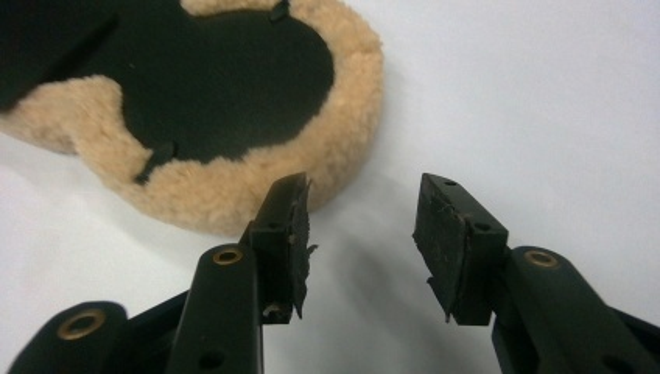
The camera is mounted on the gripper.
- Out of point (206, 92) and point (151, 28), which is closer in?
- I'd say point (206, 92).
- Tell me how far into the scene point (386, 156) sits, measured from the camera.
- I'd say 6.0 inches.
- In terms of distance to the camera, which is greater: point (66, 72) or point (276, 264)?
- My answer is point (66, 72).
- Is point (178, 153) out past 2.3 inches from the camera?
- Yes.
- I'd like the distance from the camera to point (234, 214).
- Its depth is about 4.4 inches.
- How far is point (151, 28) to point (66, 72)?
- Just about 1.6 inches.
